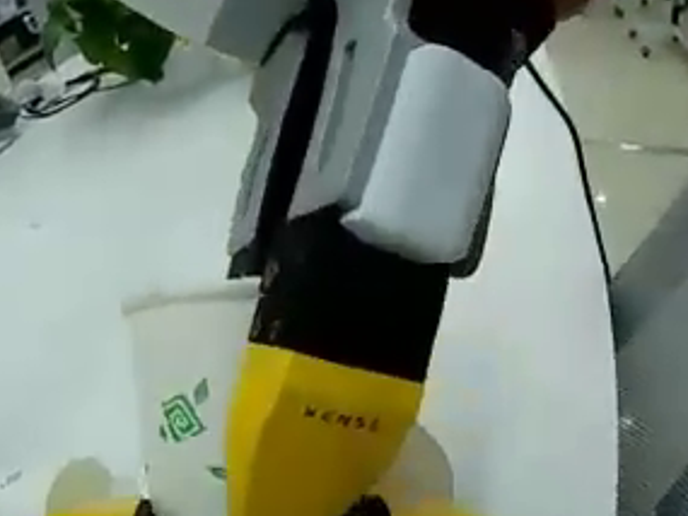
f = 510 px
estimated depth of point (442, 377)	32.8 centimetres
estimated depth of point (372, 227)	8.0 centimetres
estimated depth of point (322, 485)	8.6 centimetres
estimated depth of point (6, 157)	74.8 centimetres
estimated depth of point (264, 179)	12.6 centimetres
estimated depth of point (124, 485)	28.4 centimetres
